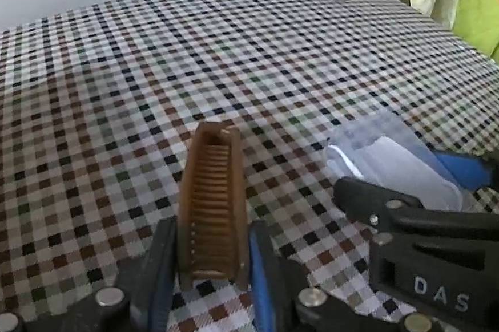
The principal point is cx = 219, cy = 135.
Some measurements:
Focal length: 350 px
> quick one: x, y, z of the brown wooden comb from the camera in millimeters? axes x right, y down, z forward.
(1, 23, 125)
